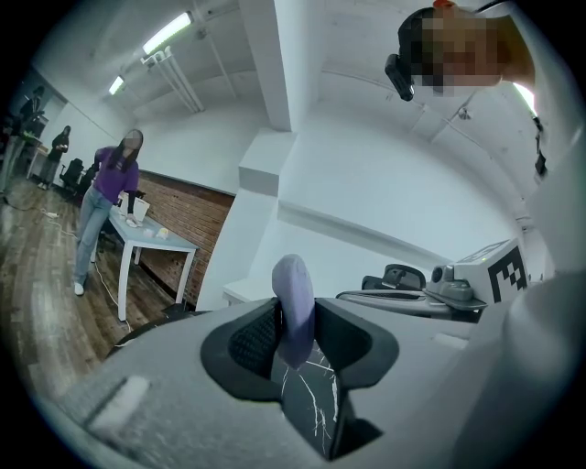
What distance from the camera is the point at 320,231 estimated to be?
1.220 meters

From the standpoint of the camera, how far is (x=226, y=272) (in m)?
1.046

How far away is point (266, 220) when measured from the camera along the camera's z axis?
1106 millimetres

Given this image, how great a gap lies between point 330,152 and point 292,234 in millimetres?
886

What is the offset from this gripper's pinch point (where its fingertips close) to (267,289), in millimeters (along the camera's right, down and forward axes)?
(-191, 338, 794)

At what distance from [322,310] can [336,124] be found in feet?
5.919

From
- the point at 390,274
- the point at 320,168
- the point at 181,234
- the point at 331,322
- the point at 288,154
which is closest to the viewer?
the point at 331,322

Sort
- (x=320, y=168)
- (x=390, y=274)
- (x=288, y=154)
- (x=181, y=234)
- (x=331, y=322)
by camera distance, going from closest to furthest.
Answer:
(x=331, y=322) → (x=390, y=274) → (x=288, y=154) → (x=320, y=168) → (x=181, y=234)

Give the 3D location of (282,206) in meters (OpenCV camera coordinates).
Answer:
(-0.108, -0.246, 1.238)

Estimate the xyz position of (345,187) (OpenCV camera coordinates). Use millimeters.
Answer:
(451, -407, 1139)

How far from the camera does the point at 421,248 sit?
100.3 cm

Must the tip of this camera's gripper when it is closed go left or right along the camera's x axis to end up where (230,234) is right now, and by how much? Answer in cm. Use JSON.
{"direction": "left", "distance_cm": 54.8}

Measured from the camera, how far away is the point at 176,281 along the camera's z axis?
4.064 ft

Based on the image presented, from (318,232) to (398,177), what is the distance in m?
0.990

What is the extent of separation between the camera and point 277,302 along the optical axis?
86mm

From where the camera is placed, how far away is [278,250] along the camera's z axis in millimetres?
1212

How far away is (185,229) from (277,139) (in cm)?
137.7

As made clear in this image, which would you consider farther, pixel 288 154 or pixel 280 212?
pixel 280 212

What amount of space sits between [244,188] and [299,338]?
1.285 m

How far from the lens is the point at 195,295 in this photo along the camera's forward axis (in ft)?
3.964

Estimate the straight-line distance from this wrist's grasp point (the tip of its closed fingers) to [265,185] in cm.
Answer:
111.9

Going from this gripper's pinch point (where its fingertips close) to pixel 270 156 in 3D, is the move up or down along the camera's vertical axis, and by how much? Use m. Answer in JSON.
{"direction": "up", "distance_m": 0.700}

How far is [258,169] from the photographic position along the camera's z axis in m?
1.035

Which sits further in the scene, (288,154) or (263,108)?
(263,108)

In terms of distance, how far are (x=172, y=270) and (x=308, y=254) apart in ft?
5.079

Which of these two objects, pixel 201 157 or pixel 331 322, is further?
pixel 201 157

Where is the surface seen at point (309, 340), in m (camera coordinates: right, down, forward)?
(0.011, 0.072, 0.079)
